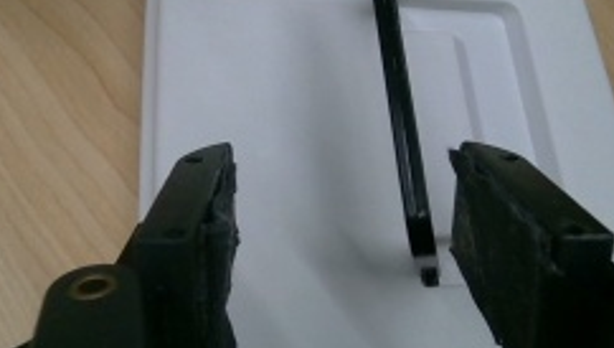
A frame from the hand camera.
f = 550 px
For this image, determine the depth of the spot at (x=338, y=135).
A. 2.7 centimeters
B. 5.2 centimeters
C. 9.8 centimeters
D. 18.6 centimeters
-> D
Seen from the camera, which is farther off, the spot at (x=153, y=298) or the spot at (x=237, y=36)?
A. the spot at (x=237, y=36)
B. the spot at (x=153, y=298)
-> A
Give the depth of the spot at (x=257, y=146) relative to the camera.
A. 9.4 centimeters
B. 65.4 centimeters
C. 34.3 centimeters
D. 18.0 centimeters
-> D
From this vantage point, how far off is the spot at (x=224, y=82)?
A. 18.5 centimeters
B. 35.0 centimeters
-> A
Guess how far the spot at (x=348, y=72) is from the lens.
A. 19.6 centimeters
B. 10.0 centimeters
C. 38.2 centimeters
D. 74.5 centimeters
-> A
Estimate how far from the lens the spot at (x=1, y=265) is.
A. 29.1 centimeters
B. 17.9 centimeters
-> B
